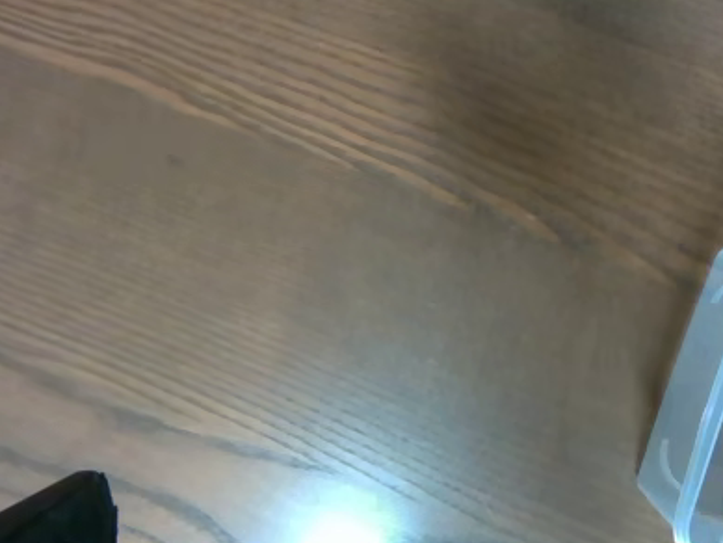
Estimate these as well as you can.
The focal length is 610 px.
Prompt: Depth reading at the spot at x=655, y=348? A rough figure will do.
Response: It's 355 millimeters away.

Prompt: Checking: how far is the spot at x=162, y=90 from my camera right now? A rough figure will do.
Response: 415 millimeters or so.

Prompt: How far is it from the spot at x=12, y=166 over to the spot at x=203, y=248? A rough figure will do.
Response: It's about 138 millimeters.

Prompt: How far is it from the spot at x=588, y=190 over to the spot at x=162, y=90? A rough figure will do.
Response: Straight line: 283 millimeters.

